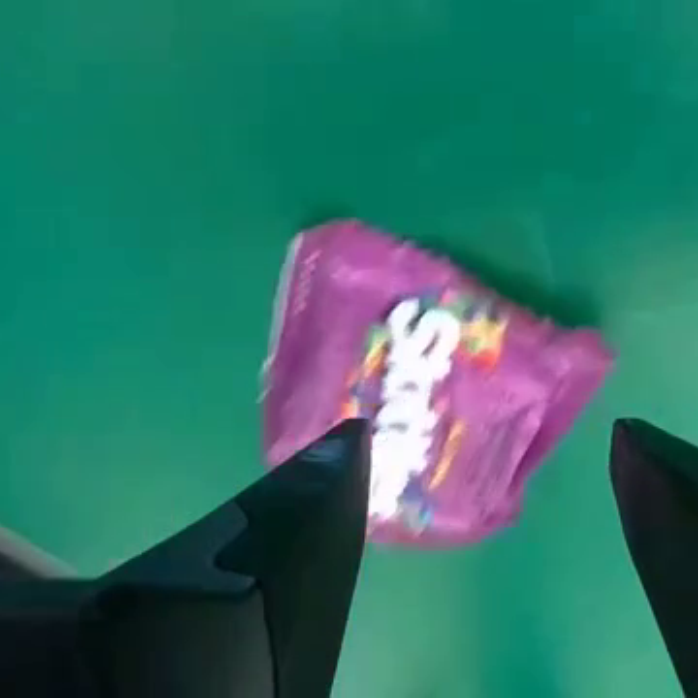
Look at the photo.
[request] Please report the distance between the fingertips and the magenta packet at pixel <419, 380>. Answer in inches.
[reply] 1.2
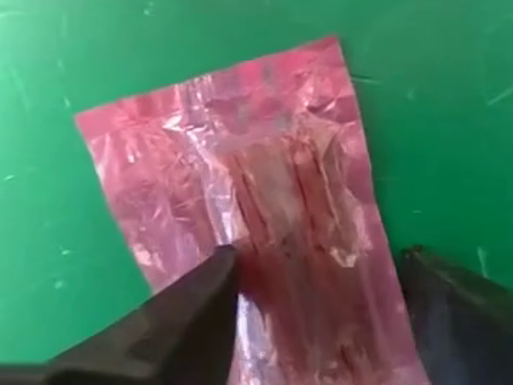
[request] Please report the distance between the fingertips and the pink-red candy packet at pixel <250, 211>. Answer in inches.
[reply] 0.9
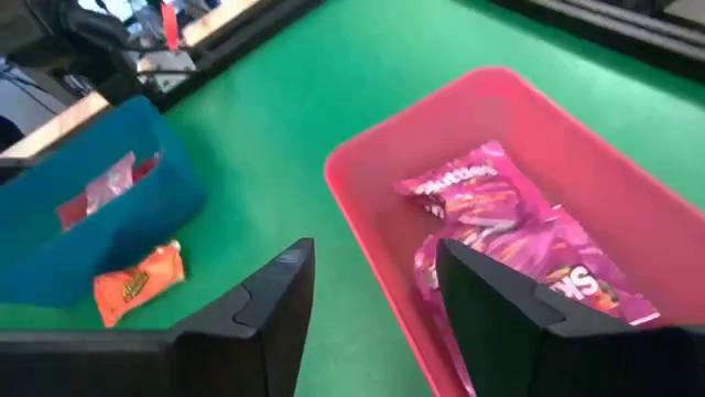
[request] Please report the distance between the fingertips and the orange packet at pixel <139, 283>. Answer in inches.
[reply] 10.0
